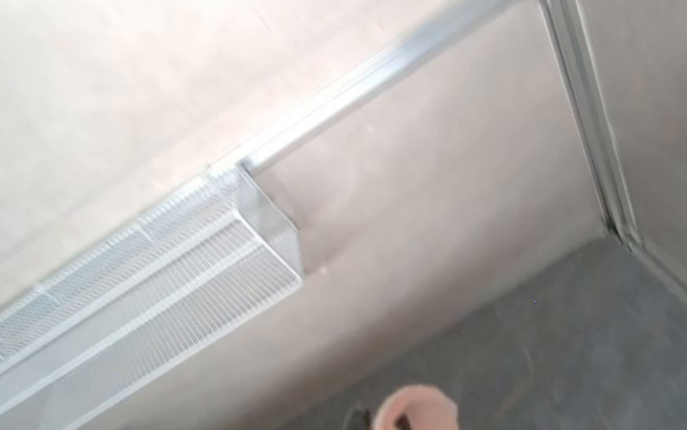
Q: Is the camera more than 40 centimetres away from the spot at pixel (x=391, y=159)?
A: Yes
